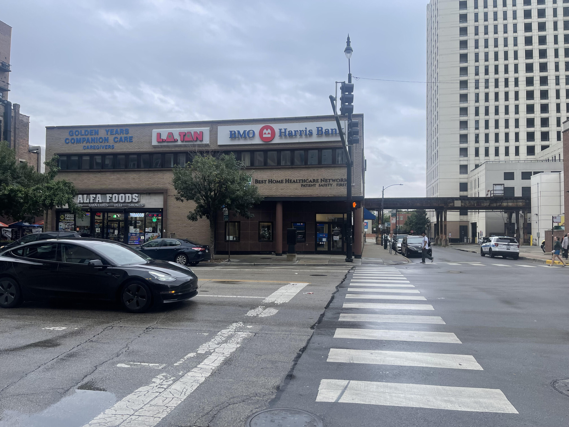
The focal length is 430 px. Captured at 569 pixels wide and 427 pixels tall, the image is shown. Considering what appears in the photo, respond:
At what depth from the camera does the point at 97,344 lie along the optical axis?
6.20 metres

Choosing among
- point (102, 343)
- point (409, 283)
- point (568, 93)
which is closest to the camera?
point (102, 343)

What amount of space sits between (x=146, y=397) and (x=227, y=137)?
2486cm

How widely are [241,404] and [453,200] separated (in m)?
61.0

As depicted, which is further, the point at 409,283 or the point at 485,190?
the point at 485,190

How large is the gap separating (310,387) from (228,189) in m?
18.7

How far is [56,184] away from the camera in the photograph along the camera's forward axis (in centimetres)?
2441

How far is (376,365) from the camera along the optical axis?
5.29 m

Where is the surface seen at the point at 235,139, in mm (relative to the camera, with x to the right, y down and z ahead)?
(-3222, -4884, 27938)

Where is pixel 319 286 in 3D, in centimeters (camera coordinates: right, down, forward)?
(101, 213, 1242)

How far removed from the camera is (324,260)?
2381 centimetres

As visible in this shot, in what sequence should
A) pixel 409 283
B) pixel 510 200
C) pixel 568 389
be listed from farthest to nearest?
pixel 510 200
pixel 409 283
pixel 568 389

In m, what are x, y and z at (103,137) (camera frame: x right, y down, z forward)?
(-12.57, -5.31, 29.58)

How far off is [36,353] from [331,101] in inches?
579

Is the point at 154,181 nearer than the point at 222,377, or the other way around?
the point at 222,377

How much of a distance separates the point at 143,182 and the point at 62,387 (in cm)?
2573

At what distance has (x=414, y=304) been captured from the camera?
9.41m

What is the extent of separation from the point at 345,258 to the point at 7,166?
21265 millimetres

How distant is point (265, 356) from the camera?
563 cm

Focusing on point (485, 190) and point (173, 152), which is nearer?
point (173, 152)

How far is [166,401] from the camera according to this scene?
4145 mm

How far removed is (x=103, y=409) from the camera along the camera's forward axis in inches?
156

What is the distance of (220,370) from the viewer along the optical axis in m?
5.06
